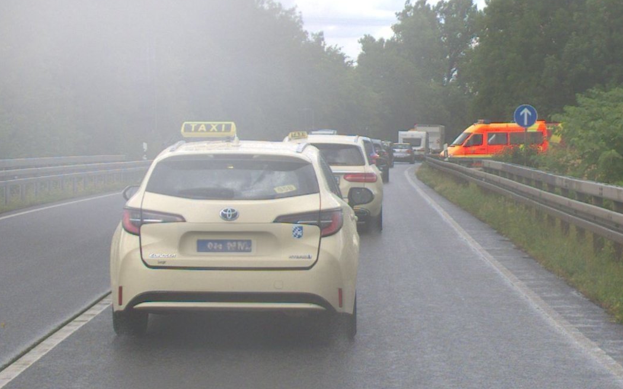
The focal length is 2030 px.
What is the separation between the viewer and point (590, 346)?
14.8 meters

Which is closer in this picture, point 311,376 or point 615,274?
point 311,376

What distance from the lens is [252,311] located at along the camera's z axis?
13501mm

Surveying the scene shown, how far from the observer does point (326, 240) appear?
1362 centimetres

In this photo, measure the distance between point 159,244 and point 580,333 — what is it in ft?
12.4

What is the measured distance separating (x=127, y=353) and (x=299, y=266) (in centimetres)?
129

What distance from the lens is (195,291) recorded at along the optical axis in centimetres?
1353

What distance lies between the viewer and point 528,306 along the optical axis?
18.0 meters

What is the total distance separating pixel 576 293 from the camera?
19.3 m

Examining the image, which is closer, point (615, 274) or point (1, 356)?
point (1, 356)

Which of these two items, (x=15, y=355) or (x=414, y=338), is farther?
(x=414, y=338)

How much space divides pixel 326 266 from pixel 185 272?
3.08ft

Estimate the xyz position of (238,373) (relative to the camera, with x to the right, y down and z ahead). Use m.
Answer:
(-0.46, 1.13, 12.93)

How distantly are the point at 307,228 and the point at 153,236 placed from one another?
1.03 m

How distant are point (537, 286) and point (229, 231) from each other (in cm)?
731

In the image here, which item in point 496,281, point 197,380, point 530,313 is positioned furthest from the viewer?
point 496,281

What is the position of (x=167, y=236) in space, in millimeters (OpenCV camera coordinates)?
(-961, 277, 13589)

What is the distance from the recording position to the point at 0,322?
16.0 m

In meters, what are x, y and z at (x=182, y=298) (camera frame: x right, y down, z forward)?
(-0.86, 0.69, 13.53)

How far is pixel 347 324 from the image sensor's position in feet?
45.3

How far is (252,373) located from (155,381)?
0.62 metres

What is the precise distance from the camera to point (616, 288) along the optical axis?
19.1 m

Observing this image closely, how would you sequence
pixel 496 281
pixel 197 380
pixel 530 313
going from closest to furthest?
pixel 197 380 < pixel 530 313 < pixel 496 281
